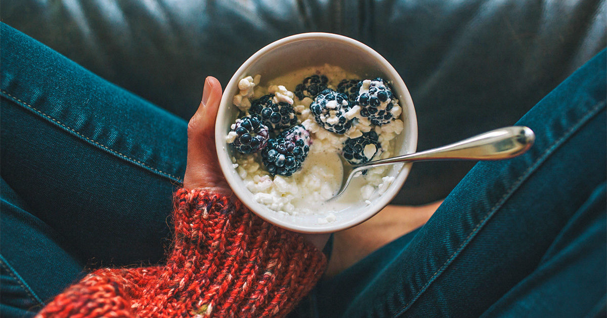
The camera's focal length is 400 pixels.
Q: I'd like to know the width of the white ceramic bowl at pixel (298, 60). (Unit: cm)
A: 12
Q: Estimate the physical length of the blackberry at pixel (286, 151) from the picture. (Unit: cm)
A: 4
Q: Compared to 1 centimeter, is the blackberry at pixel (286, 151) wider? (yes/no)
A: yes
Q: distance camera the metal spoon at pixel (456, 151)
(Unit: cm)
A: 22
